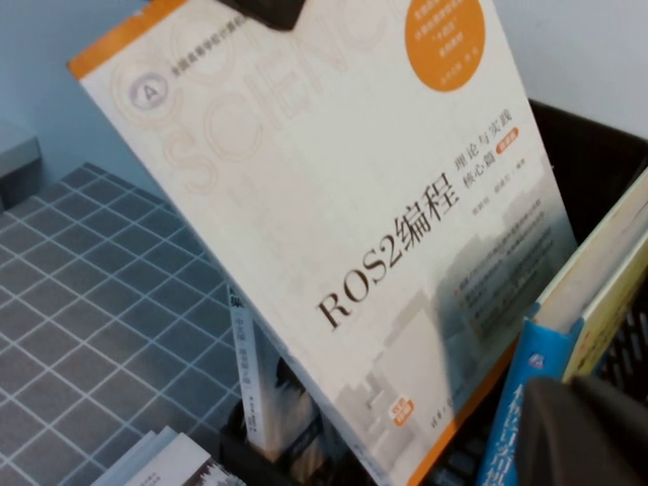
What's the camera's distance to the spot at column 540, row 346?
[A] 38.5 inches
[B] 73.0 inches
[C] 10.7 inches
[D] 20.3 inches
C
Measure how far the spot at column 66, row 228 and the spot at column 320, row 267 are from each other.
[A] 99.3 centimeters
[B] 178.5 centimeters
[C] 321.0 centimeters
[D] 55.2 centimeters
D
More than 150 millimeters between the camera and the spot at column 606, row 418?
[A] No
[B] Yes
A
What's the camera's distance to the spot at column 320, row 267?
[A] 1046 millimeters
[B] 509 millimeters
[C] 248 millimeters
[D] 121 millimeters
C
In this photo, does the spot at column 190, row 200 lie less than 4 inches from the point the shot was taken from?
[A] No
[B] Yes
A
